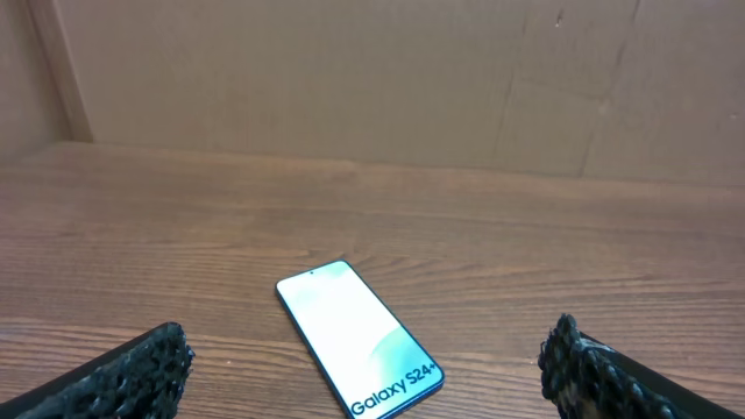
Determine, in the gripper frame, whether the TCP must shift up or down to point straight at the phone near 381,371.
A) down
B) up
A
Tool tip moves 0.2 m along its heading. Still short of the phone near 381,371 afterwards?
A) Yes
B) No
B
